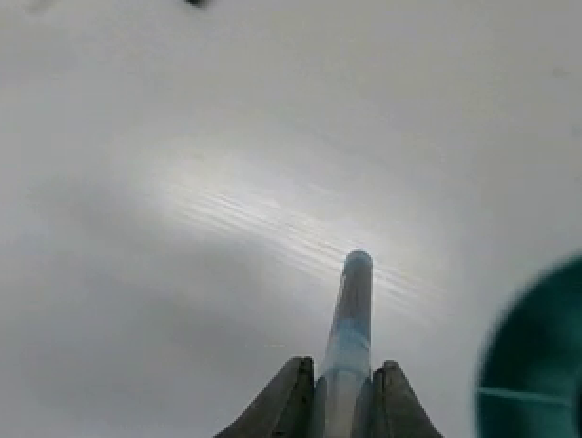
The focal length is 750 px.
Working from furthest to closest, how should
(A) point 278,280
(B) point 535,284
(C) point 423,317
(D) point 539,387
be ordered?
(A) point 278,280 → (C) point 423,317 → (D) point 539,387 → (B) point 535,284

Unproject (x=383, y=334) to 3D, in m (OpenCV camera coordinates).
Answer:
(0.055, 0.069, 0.442)

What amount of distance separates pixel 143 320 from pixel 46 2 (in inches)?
9.66

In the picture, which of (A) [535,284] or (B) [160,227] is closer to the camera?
(A) [535,284]

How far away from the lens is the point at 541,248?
1.371 feet

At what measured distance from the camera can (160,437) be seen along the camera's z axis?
0.485 m

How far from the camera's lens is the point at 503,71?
44.3 cm

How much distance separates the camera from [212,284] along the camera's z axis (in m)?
0.489

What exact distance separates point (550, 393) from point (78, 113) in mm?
370

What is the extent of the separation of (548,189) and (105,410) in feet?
1.044

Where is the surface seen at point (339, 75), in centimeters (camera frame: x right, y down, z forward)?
(3.1, -9.0, 48.0)

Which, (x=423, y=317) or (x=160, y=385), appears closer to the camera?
(x=423, y=317)

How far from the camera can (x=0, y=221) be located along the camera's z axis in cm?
55.6

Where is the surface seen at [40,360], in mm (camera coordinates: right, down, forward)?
(-171, 98, 527)

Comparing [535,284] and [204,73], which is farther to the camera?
[204,73]

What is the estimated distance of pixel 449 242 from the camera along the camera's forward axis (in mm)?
437

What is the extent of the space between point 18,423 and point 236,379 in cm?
16.7

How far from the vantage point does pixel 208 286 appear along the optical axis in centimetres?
49.0

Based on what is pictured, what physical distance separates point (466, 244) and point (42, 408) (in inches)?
12.14

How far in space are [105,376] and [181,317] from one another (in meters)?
0.068

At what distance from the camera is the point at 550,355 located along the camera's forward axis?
0.379 meters

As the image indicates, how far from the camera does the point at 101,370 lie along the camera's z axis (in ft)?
1.669

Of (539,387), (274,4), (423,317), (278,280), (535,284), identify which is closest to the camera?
(535,284)
